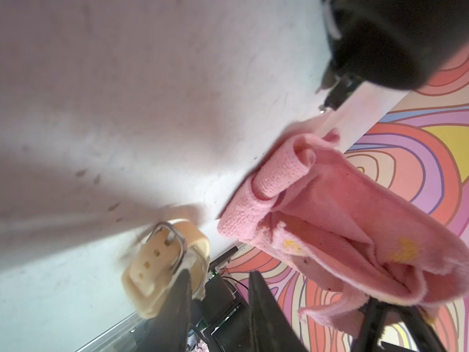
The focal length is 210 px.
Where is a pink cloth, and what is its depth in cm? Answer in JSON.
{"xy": [307, 209], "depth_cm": 14.6}
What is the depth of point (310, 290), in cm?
56.7
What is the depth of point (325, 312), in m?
0.153
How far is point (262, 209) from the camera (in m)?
0.129
